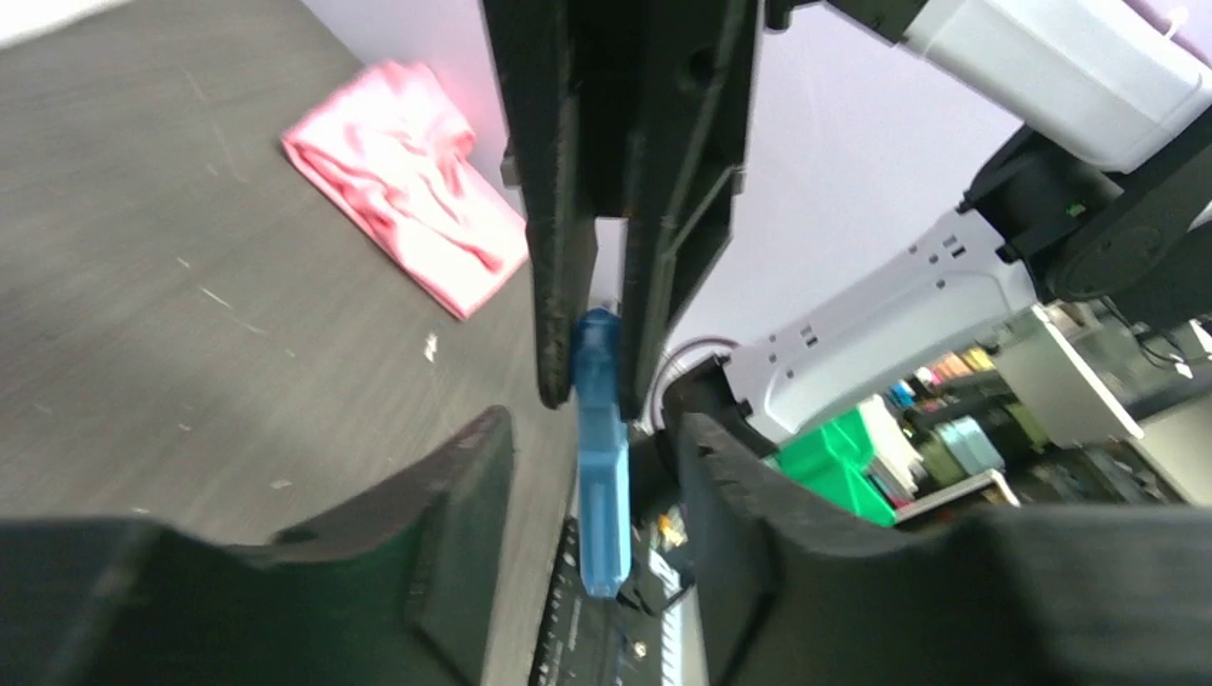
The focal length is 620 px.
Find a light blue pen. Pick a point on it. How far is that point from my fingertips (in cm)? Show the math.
Where the fingertips would meet: pixel (595, 421), depth ≈ 14.9 cm
Light blue pen: pixel (602, 486), depth ≈ 15.6 cm
Forward = object depth − fingertip depth = 15.6 − 14.9 = 0.7 cm
Right of the fingertips ≈ 0.2 cm
Down from the fingertips ≈ 1.8 cm
Total distance = √(forward² + right² + down²) = √(0.7² + 0.2² + 1.8²) = 1.9 cm
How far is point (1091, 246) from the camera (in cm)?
33.2
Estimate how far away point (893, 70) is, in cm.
62.0
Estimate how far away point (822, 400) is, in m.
0.424
